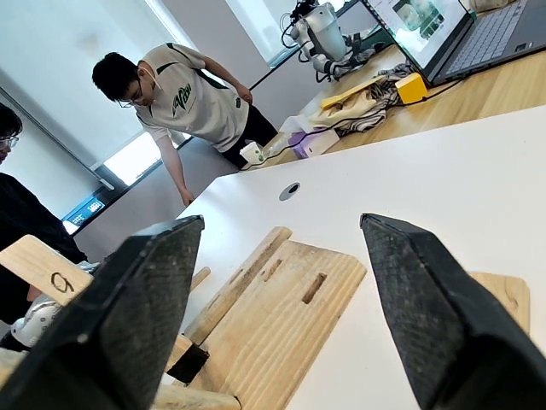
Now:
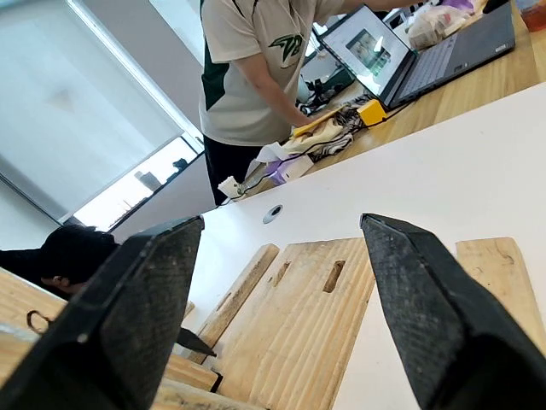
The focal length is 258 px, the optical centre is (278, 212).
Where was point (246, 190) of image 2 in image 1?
[268, 159]
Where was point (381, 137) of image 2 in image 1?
[418, 119]
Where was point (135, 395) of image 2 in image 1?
on the gripper
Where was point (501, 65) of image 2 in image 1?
out of view
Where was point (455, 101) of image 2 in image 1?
[508, 88]
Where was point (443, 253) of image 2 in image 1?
on the gripper
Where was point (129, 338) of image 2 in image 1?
on the gripper
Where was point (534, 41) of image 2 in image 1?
out of view
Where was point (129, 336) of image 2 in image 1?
on the gripper
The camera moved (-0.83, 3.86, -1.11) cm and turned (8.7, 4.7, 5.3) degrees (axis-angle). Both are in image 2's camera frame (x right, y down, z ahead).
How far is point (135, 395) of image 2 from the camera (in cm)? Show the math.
Match in image 1: it moves with the camera, so can't triangulate
Depth by eye ≈ 6.0 cm
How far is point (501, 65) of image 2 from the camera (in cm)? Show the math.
Match in image 1: out of view, so can't triangulate
Depth by eye ≈ 42.5 cm
